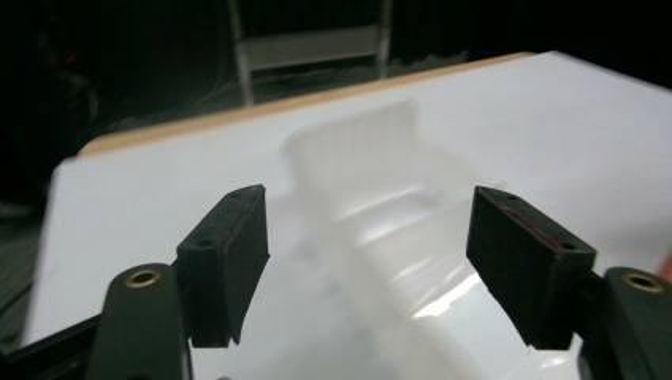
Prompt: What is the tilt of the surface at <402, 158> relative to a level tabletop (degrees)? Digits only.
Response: 82

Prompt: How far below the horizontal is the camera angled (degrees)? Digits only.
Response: 41

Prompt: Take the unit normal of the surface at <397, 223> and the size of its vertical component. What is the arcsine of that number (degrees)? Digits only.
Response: 89

